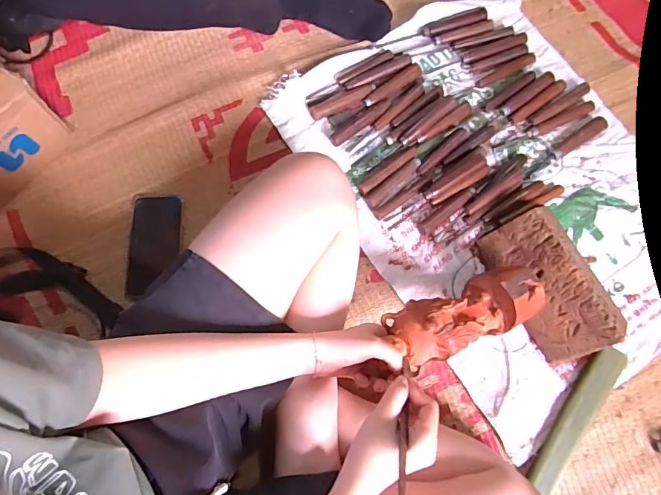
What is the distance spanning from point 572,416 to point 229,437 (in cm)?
45.0

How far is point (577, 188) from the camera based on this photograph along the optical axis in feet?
2.221

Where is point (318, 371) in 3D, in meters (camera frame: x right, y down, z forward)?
(-0.014, 0.138, 0.474)

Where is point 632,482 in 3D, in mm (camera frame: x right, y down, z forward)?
(409, 319, 579)

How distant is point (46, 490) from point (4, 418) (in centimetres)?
7.7

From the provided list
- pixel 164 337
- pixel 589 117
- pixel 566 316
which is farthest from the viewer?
pixel 589 117

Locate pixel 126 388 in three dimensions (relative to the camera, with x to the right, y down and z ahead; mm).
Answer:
(-178, 123, 373)

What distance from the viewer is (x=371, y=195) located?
665 millimetres

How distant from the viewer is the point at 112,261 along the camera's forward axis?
0.652m

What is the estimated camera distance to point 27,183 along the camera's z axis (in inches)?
26.71

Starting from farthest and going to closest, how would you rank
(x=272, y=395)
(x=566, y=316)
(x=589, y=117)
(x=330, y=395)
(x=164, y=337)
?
(x=589, y=117)
(x=566, y=316)
(x=330, y=395)
(x=272, y=395)
(x=164, y=337)

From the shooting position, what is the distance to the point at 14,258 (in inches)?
25.28

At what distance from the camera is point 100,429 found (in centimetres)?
37.3

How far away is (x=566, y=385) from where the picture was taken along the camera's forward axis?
1.972 feet

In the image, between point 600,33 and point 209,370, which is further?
point 600,33

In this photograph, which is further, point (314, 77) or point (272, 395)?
point (314, 77)

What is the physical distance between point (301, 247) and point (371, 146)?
0.282 m

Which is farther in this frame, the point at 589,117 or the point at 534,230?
the point at 589,117

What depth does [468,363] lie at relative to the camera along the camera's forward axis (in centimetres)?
60.8

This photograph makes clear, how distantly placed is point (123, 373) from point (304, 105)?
50.5 centimetres

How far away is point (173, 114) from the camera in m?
0.706

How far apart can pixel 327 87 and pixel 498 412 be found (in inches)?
22.29

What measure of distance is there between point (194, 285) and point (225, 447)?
169 millimetres
